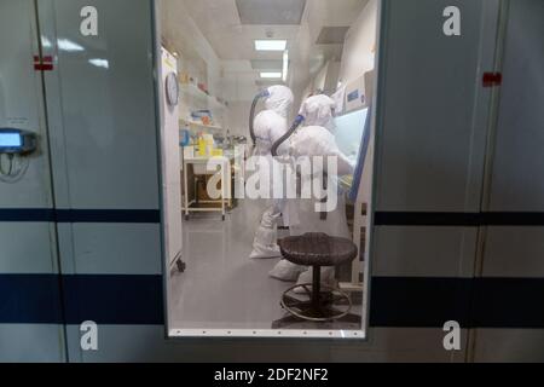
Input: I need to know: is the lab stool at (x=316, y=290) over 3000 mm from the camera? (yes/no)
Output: no
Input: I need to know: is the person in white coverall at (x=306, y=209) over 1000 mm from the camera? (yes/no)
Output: yes
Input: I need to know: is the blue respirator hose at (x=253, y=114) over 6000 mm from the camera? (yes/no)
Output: no
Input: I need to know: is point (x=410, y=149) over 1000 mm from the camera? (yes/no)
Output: yes
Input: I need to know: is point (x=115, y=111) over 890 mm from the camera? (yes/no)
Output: yes
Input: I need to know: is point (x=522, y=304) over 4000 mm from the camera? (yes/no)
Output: no
